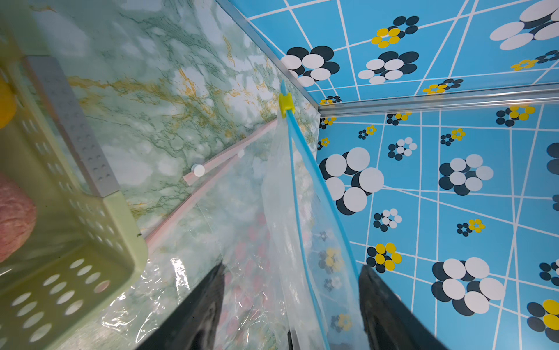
Comparing how far the spot at pixel 449,159 and the basket @ 114,230 are from the camera, the farther is the spot at pixel 449,159.
The z-distance from the camera to the spot at pixel 190,250 is 28 cm.
The spot at pixel 143,198 appears at a camera distance of 23 cm.
